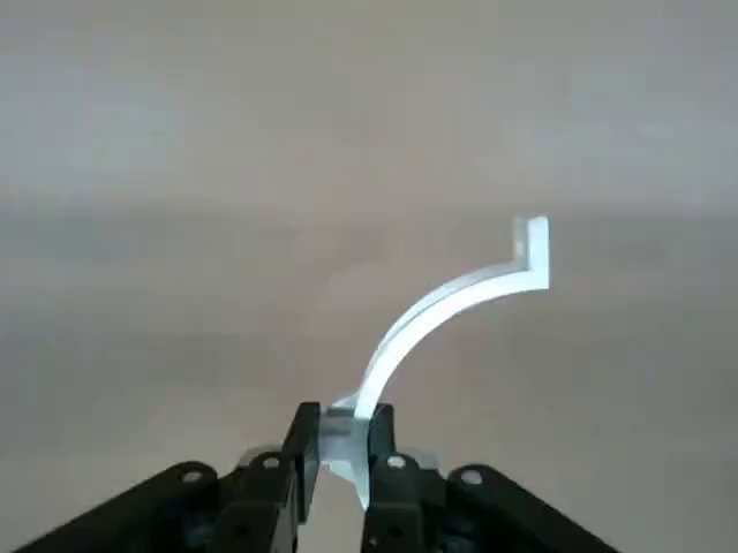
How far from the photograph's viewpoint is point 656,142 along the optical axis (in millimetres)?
250

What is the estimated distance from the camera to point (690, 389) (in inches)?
11.37

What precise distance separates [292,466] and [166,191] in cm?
19.7

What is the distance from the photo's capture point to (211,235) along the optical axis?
0.258 meters

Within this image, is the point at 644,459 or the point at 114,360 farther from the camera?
the point at 644,459

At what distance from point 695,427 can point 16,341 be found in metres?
0.438

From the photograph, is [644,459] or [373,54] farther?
[644,459]

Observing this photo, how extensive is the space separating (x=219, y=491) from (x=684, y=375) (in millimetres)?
300

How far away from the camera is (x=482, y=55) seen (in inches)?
9.37

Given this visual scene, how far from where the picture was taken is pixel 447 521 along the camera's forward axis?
9.9cm

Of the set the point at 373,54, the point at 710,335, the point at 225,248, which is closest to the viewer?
the point at 373,54

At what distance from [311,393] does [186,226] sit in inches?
4.95

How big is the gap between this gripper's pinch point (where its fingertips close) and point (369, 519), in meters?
0.076

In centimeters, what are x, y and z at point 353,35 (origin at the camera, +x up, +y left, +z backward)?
(13.0, 0.9, -23.4)

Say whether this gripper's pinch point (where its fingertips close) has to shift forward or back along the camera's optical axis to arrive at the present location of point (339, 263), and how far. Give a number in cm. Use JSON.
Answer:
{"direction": "forward", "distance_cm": 10.7}

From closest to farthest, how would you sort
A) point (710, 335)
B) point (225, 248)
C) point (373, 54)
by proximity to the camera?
point (373, 54), point (225, 248), point (710, 335)

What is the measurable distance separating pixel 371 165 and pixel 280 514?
196 millimetres

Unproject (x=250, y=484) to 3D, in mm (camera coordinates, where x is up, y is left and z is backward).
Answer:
(-45, 27, -99)

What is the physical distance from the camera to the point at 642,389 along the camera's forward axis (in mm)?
288

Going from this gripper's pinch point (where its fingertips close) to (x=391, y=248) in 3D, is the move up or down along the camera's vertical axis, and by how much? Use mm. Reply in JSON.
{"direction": "up", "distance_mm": 71}

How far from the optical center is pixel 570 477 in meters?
0.301

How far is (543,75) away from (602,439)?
0.231 metres

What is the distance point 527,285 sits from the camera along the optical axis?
0.132 meters

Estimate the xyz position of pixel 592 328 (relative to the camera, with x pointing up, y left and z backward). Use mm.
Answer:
(-29, -137, -277)

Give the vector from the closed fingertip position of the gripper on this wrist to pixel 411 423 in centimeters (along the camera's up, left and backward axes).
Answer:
(-3.9, -3.4, -13.0)

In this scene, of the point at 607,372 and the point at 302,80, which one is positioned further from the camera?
the point at 607,372

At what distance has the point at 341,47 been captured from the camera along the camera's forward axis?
0.772ft
